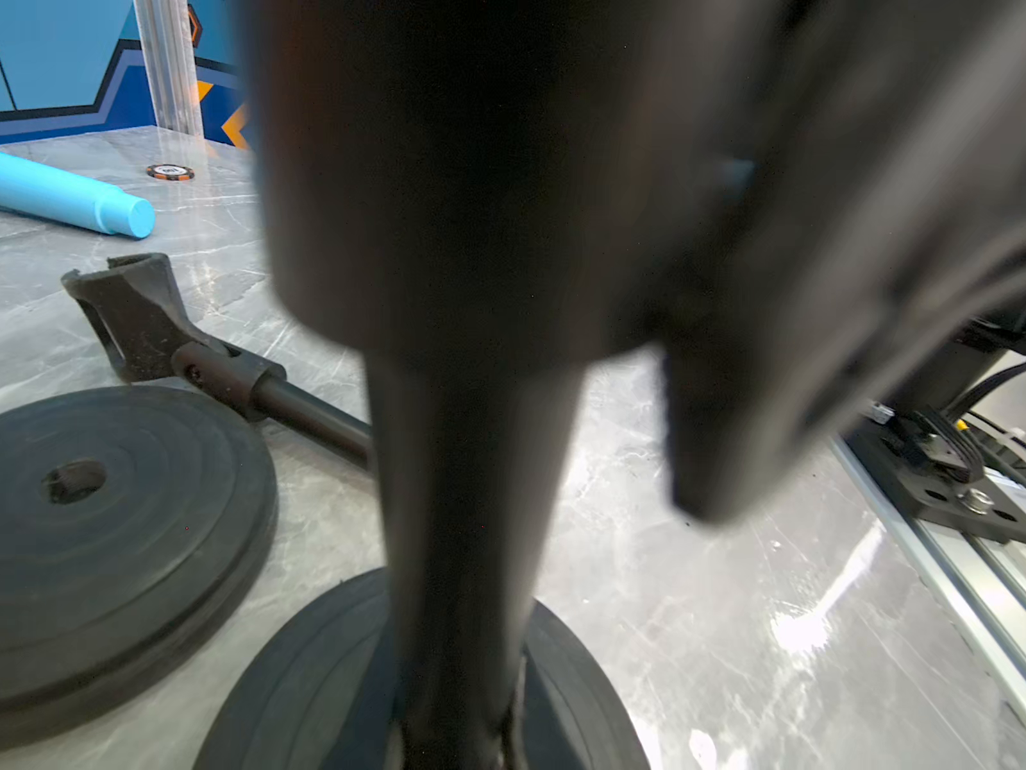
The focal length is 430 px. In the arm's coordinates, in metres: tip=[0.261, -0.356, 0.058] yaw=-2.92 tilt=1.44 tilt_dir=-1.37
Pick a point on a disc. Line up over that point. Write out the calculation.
Disc: at (63, 547)
Going straight down, the gripper lands at: (424, 715)
Error right in the picture: about -0.105 m
Error up in the picture: about 0.022 m
Picture right, in the arm's axes = (cos(yaw), sin(yaw)) = (cos(-2.92), sin(-2.92)) = (-0.976, -0.220)
Picture up, in the arm's axes = (-sin(yaw), cos(yaw)) = (0.220, -0.976)
Move = error right * picture right + error up * picture up = -0.105 * (-0.976, -0.220) + 0.022 * (0.220, -0.976) = (0.107, 0.002) m
New position = tip + move = (0.261, -0.356) + (0.107, 0.002) = (0.368, -0.354) m
Distance to move = sqrt(0.107^2 + 0.002^2) = 0.107 m
Lined up to begin with (within 0.02 m)? 0.107 >= 0.02, so no
